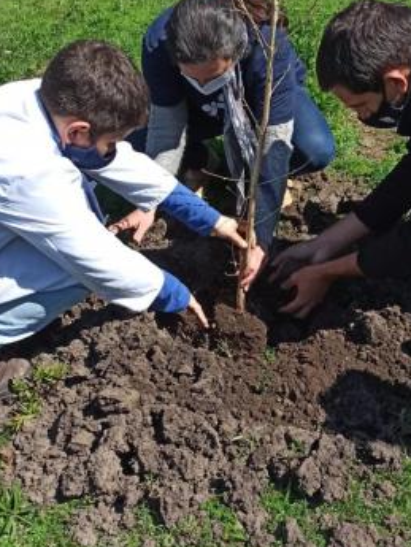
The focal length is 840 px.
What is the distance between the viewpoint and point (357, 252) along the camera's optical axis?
3304mm

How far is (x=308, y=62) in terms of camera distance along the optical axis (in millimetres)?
6185

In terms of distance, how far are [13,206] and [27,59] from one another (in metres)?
3.72

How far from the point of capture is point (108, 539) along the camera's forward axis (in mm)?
2816

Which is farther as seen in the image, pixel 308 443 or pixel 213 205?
pixel 213 205

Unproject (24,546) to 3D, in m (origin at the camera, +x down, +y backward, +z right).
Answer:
(0.88, -2.82, -0.58)

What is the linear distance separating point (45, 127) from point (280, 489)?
1.47 m

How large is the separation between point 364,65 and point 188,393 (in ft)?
4.54

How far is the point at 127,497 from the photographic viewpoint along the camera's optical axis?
113 inches

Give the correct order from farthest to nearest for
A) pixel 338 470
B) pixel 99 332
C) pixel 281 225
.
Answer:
1. pixel 281 225
2. pixel 99 332
3. pixel 338 470

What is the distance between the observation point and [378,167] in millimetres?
4929

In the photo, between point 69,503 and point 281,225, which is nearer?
point 69,503

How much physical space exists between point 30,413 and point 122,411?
39 cm

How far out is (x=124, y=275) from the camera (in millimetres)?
3007

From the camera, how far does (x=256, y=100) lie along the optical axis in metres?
3.81

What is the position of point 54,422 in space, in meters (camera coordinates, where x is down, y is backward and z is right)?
(0.55, -3.19, -0.55)

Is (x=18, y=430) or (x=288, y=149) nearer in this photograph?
(x=18, y=430)

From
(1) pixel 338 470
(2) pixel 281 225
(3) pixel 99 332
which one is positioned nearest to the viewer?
(1) pixel 338 470

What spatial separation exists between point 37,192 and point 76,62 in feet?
1.47

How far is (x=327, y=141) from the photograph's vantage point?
4.41 meters

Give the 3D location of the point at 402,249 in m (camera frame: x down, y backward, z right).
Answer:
(-0.09, -3.10, 0.73)

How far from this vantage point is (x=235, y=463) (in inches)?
117

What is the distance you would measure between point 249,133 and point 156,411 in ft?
4.08
